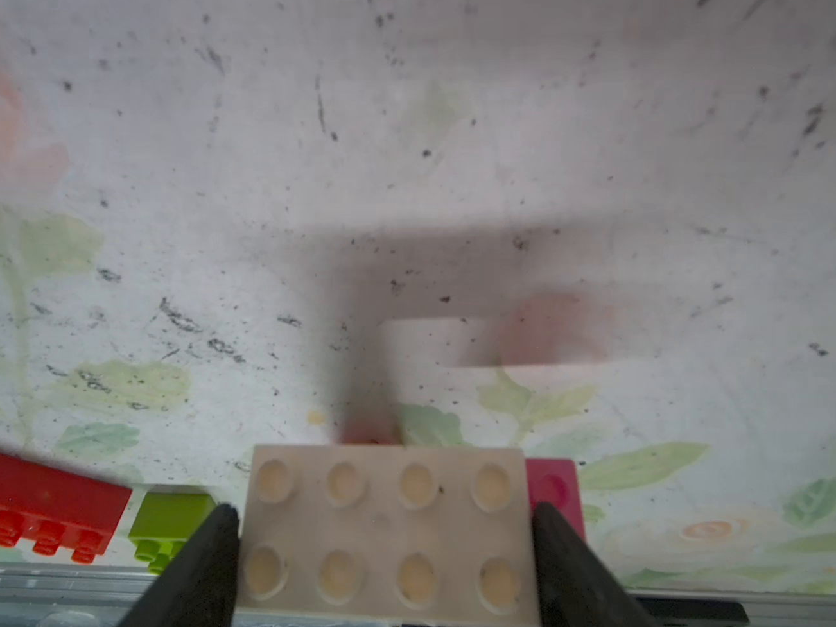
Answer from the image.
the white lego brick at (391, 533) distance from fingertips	0.016 metres
